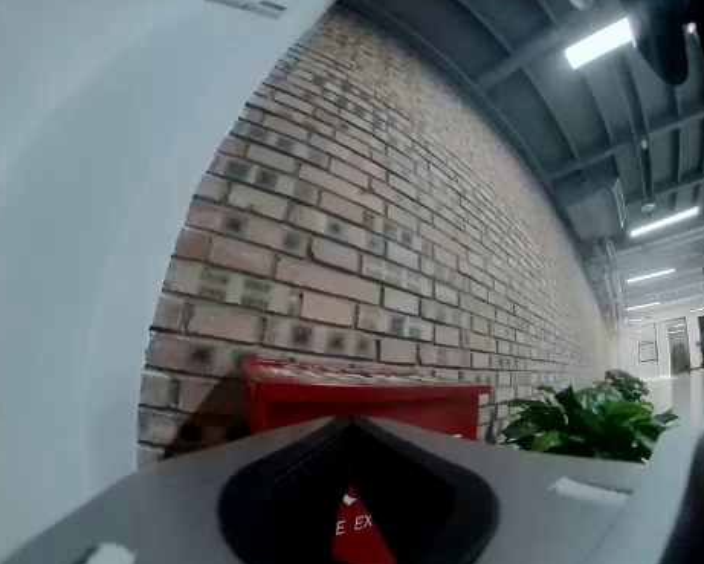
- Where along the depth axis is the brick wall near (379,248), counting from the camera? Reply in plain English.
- By my estimate, the brick wall near (379,248) is 553 millimetres from the camera.
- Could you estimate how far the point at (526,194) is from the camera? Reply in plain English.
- The point at (526,194) sits 1560 millimetres from the camera.
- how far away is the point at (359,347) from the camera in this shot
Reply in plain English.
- The point at (359,347) has a depth from the camera of 456 millimetres.
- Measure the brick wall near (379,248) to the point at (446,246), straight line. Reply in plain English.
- The brick wall near (379,248) and the point at (446,246) are 284 millimetres apart.
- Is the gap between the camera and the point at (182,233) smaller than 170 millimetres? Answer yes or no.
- No
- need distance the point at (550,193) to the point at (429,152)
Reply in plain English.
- In the real scene, the point at (550,193) and the point at (429,152) are separated by 2643 millimetres, point to point.
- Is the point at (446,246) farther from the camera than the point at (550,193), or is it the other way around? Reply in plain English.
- Seen from the camera, of the point at (446,246) and the point at (550,193) the further one is the point at (550,193).
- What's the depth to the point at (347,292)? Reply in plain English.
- The point at (347,292) appears at a camera distance of 474 millimetres.
